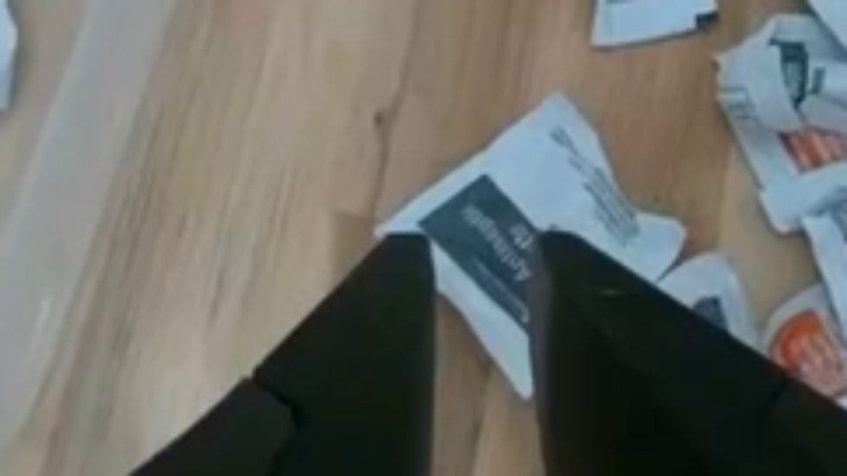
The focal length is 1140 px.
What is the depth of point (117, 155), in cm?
25.9
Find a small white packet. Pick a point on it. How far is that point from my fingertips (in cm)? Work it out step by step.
Where the fingertips would meet: pixel (487, 293), depth: about 11.0 cm
Small white packet: pixel (533, 187), depth: about 25.0 cm
Forward = object depth - fingertip depth = 25.0 - 11.0 = 14.0 cm
Right of the fingertips: about 2.3 cm
Down from the fingertips: about 0.1 cm
Straight-line distance = sqrt(forward^2 + right^2 + down^2) = sqrt(14.0^2 + 2.3^2 + 0.1^2) = 14.2 cm
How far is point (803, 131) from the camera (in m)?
0.25
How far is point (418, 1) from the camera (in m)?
0.27
